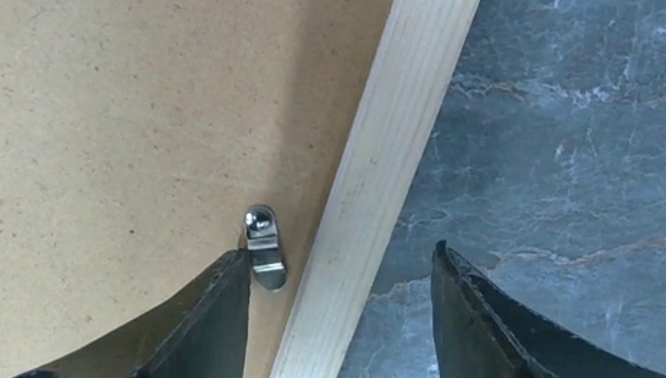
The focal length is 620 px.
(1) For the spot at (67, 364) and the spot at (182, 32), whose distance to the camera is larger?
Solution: The spot at (182, 32).
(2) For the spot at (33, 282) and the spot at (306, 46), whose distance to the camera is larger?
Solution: The spot at (33, 282).
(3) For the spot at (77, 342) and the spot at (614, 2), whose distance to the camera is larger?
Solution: The spot at (77, 342).
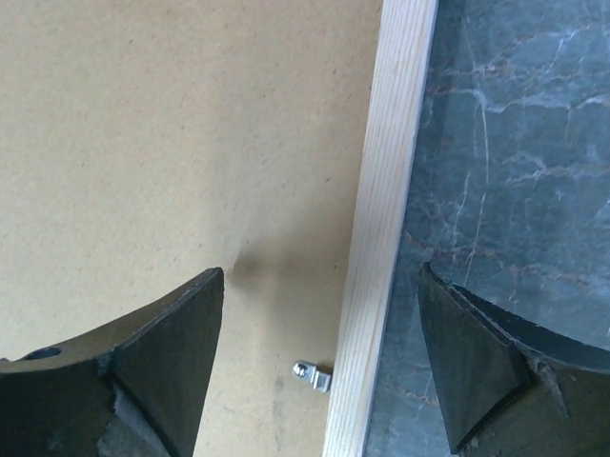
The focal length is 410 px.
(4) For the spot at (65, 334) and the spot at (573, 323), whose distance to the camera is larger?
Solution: The spot at (65, 334).
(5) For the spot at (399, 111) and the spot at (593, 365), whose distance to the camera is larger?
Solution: The spot at (399, 111).
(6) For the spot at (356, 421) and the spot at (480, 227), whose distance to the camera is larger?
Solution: The spot at (356, 421).
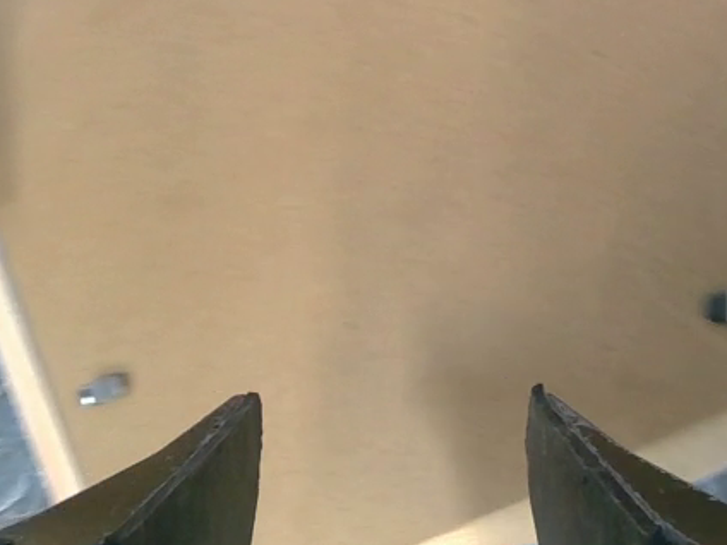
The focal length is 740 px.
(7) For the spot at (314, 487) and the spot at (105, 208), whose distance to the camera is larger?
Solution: The spot at (105, 208).
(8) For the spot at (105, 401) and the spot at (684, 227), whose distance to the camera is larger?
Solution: The spot at (105, 401).
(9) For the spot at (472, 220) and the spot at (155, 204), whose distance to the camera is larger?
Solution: The spot at (155, 204).
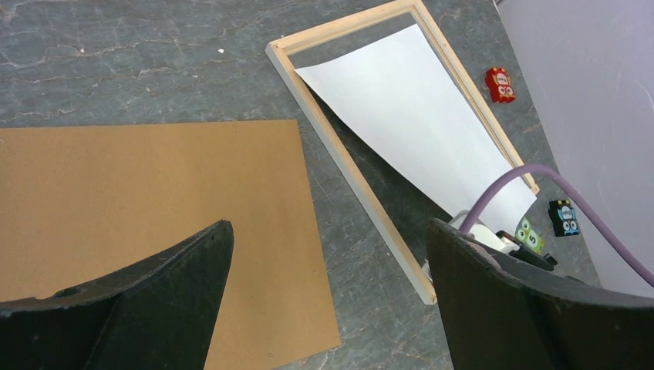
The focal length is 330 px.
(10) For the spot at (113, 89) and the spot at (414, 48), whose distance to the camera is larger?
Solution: The spot at (414, 48).
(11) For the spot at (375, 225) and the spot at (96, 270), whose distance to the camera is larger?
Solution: The spot at (375, 225).
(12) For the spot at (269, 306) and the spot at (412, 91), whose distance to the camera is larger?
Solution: The spot at (412, 91).
